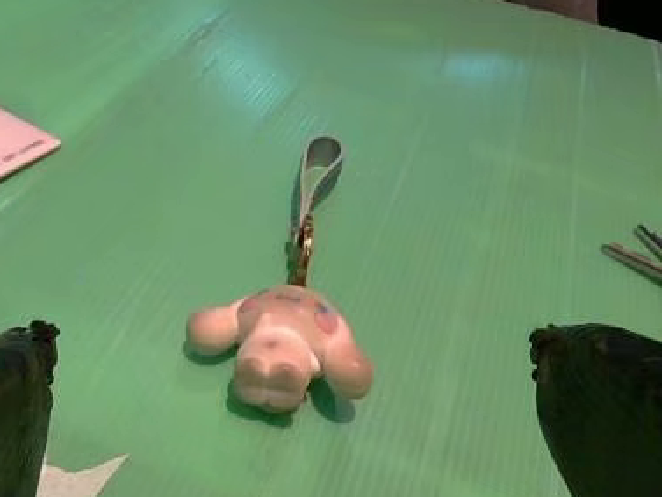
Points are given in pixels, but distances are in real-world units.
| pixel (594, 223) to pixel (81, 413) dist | 8.7 inches |
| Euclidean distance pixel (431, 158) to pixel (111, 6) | 7.6 inches |
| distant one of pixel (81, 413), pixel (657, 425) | pixel (81, 413) |
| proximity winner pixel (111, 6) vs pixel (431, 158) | pixel (431, 158) |
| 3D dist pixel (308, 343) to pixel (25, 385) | 4.7 inches |
